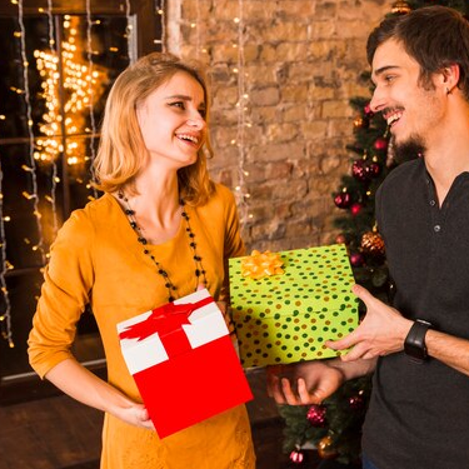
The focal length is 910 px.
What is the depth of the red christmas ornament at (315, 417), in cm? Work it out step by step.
Endpoints: (317, 404), (317, 427)
Physical size ≈ 9.2 cm
Size in the image = 427 − 404 = 23 px
Distance from the camera = focal length × physical size ÷ size in the image = 910 × 9.2 ÷ 23 = 364.0 cm
